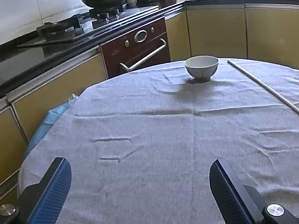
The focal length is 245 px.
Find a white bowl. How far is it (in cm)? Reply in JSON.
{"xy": [200, 67], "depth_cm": 72.9}
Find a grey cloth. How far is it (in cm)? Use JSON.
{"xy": [174, 141], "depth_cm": 52.0}
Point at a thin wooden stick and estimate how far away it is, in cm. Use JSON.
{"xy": [284, 100], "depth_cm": 56.4}
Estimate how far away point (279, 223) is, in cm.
7.0
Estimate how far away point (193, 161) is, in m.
0.452
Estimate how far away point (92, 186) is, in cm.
44.2
